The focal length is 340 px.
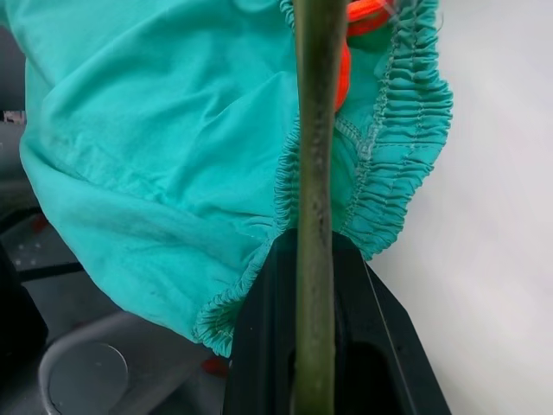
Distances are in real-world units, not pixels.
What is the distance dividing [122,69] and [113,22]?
0.070 feet

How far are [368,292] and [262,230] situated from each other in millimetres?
47

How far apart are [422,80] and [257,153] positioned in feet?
0.179

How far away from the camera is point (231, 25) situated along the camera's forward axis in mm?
127

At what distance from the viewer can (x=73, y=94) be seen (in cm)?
12.6

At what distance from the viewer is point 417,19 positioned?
0.092m

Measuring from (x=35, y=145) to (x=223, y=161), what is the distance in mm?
78

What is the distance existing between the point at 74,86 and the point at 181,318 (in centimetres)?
9.5

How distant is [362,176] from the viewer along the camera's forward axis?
0.102m

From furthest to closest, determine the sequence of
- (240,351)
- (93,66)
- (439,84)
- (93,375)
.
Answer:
(93,375) → (93,66) → (439,84) → (240,351)

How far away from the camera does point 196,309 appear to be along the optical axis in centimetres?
10.5

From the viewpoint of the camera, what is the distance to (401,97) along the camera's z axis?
3.83 inches

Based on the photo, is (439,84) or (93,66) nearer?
(439,84)

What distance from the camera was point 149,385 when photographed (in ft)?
0.920

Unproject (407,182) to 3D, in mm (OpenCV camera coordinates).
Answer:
(38, -7, 98)

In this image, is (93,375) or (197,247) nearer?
(197,247)

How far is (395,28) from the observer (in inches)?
3.73

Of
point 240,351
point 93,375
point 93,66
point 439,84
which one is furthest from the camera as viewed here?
point 93,375

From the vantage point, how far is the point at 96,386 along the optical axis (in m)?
0.251

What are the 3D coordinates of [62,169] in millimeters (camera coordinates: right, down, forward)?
(-79, -14, 127)

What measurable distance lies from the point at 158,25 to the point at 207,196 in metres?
0.069

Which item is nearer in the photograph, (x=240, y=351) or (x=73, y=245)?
(x=240, y=351)

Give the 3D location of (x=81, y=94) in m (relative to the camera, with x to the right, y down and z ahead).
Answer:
(-0.072, -0.043, 0.127)
